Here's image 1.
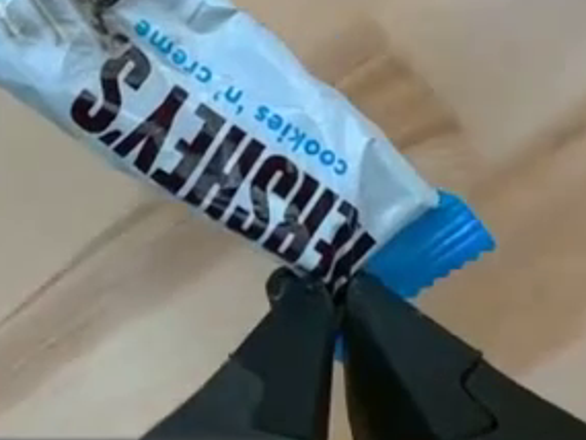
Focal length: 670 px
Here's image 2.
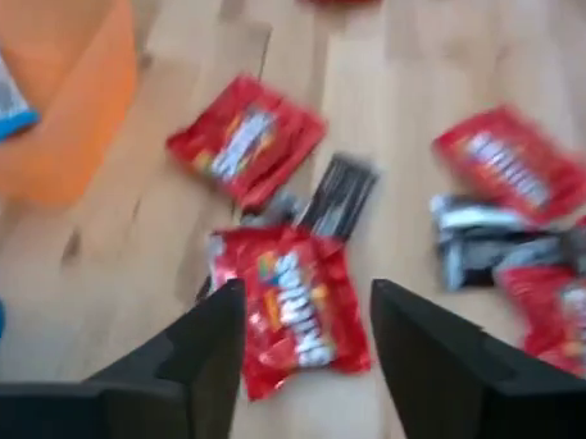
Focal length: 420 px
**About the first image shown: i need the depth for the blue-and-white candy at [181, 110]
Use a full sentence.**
The blue-and-white candy at [181, 110] appears at a camera distance of 3.6 inches.

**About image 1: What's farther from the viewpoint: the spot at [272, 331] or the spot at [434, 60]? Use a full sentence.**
Comparing the spot at [272, 331] with the spot at [434, 60], the object at greater depth is the spot at [434, 60].

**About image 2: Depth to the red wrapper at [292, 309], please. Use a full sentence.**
The distance between the lens and the red wrapper at [292, 309] is 7.9 inches.

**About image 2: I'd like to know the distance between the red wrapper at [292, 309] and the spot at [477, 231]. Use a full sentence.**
Going straight from the red wrapper at [292, 309] to the spot at [477, 231] covers 4.6 inches.

